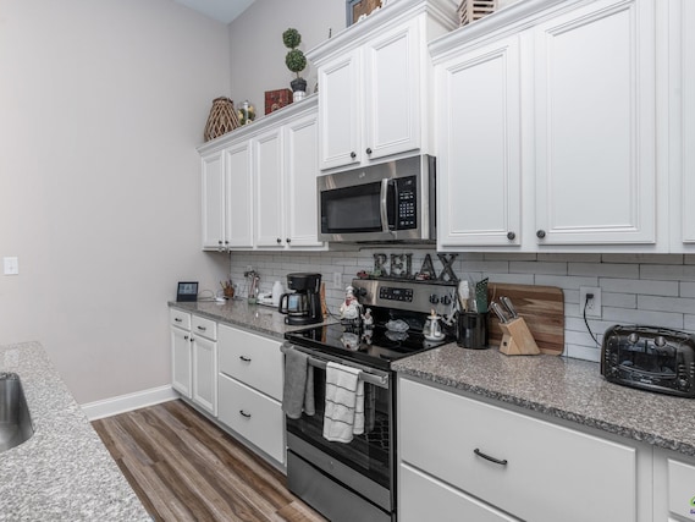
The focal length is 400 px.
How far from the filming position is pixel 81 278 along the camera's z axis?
299 centimetres

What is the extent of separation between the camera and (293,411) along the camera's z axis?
1.94 m

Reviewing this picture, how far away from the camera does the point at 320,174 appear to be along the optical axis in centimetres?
236

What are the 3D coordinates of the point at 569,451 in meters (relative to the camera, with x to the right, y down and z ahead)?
(0.63, 0.54, 1.17)

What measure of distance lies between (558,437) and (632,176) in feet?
2.72

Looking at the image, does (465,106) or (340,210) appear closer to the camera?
(465,106)

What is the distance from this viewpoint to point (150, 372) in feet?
11.0

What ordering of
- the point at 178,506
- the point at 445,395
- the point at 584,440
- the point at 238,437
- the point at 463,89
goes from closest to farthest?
the point at 584,440
the point at 445,395
the point at 463,89
the point at 178,506
the point at 238,437

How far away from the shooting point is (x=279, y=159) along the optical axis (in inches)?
106

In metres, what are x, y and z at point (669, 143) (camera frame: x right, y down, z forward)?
(0.95, -0.35, 1.23)

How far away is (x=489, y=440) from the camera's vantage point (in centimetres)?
134

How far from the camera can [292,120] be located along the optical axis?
259 cm

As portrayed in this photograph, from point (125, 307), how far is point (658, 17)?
11.6ft

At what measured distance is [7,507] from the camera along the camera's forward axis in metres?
0.61

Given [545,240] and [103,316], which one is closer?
[545,240]

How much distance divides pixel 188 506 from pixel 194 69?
3417 mm

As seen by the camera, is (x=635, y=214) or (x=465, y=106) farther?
(x=465, y=106)

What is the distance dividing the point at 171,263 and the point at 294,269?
1162 millimetres

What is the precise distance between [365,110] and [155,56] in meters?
2.38

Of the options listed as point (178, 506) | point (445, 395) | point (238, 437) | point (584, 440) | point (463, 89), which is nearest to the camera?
point (584, 440)

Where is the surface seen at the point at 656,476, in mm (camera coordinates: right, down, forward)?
(775, 541, 1050)

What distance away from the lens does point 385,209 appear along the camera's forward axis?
191cm

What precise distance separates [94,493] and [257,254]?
2880 millimetres
